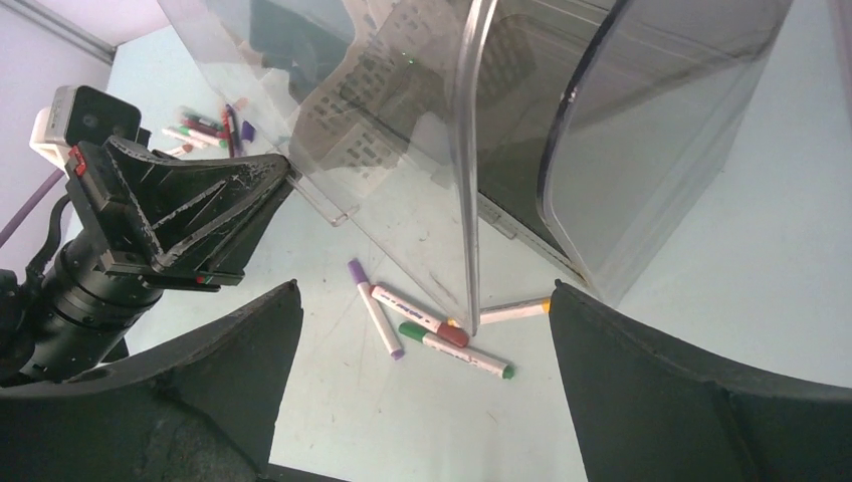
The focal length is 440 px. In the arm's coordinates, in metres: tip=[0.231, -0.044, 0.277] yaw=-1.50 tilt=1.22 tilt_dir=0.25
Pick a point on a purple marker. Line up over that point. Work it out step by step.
Purple marker: pixel (383, 325)
Going straight down, the gripper lands at: (556, 339)
Offset right in the image ≈ -0.174 m
Offset up in the image ≈ 0.018 m
Image right, in the arm's axes = (cos(yaw), sin(yaw)) = (cos(-1.50), sin(-1.50)) = (0.071, -0.997)
Image up, in the arm's axes = (-sin(yaw), cos(yaw)) = (0.997, 0.071)
Move = offset right * image right + offset up * image up = -0.174 * (0.071, -0.997) + 0.018 * (0.997, 0.071) = (0.006, 0.175) m
New position = tip + move = (0.231, -0.044) + (0.006, 0.175) = (0.237, 0.131) m
Length of the move = sqrt(0.006^2 + 0.175^2) = 0.175 m
Lined up to begin with (within 0.02 m)? 0.175 >= 0.02, so no
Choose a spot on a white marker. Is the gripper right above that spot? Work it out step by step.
White marker: pixel (448, 333)
Going straight down, the gripper lands at: (556, 339)
Offset right in the image ≈ -0.099 m
Offset up in the image ≈ 0.007 m
Image right, in the arm's axes = (cos(yaw), sin(yaw)) = (cos(-1.50), sin(-1.50)) = (0.071, -0.997)
Image up, in the arm's axes = (-sin(yaw), cos(yaw)) = (0.997, 0.071)
Move = offset right * image right + offset up * image up = -0.099 * (0.071, -0.997) + 0.007 * (0.997, 0.071) = (0.000, 0.099) m
New position = tip + move = (0.231, -0.044) + (0.000, 0.099) = (0.231, 0.055) m
Length of the move = sqrt(0.000^2 + 0.099^2) = 0.099 m
Lined up (within 0.02 m)? 0.099 >= 0.02, so no
